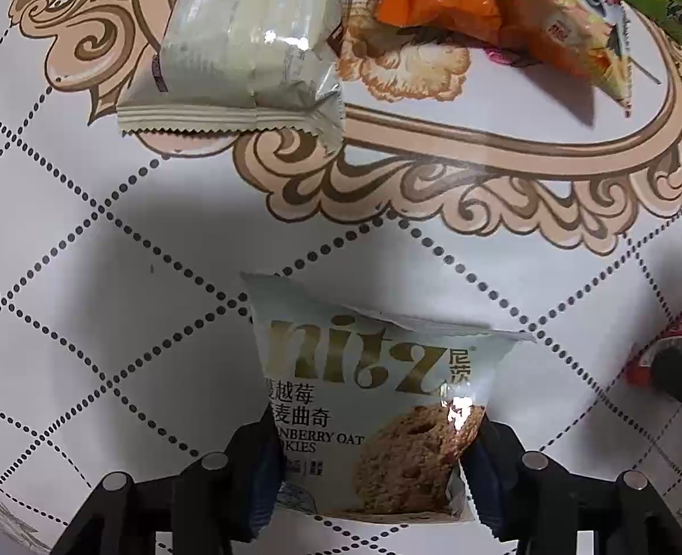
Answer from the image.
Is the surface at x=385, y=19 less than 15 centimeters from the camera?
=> yes
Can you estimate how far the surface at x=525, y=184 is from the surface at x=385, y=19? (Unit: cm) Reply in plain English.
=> Estimated: 7 centimeters.
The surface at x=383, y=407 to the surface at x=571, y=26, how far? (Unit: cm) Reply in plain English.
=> Straight line: 13 centimeters.
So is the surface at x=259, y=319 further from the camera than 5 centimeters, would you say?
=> yes
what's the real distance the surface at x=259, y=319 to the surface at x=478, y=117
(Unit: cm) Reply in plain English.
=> I get 9 centimeters.
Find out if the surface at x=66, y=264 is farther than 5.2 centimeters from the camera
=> yes
